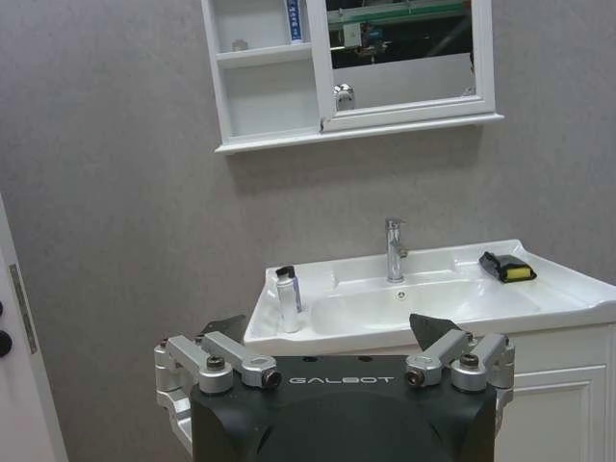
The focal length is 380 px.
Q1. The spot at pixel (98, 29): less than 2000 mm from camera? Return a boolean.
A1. true

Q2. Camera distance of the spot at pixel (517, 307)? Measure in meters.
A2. The depth is 0.911 m.

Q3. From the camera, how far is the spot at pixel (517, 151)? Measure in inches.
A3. Depth: 45.2 in.

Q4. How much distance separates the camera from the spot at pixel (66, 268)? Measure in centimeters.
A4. 121.0 cm, roughly.

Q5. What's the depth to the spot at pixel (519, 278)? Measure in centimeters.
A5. 101.1 cm or so.

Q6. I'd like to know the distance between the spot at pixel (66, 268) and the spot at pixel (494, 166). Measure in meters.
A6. Close to 1.391 m.

